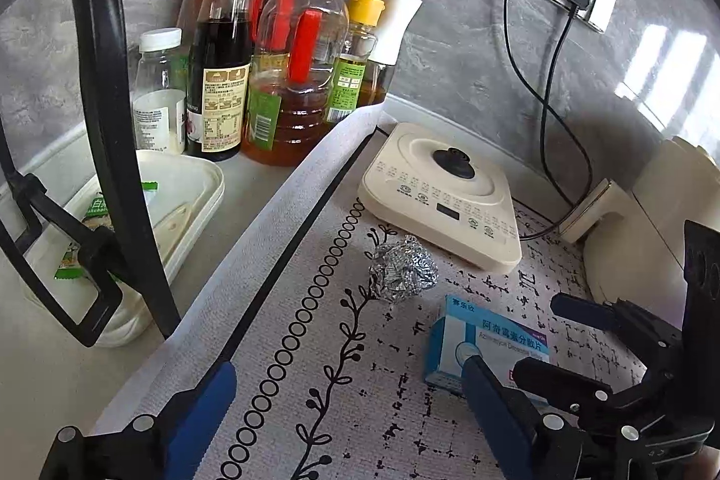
How far back from the lens is the black rack at column 113, row 157?
57 mm
How far back from the lens is the green packet at column 99, row 206?
161 mm
How far back from the lens is the crumpled foil ball at column 403, row 277?
200 mm
More than 20 mm wide: is that true of the crumpled foil ball at column 403, row 277?
Yes
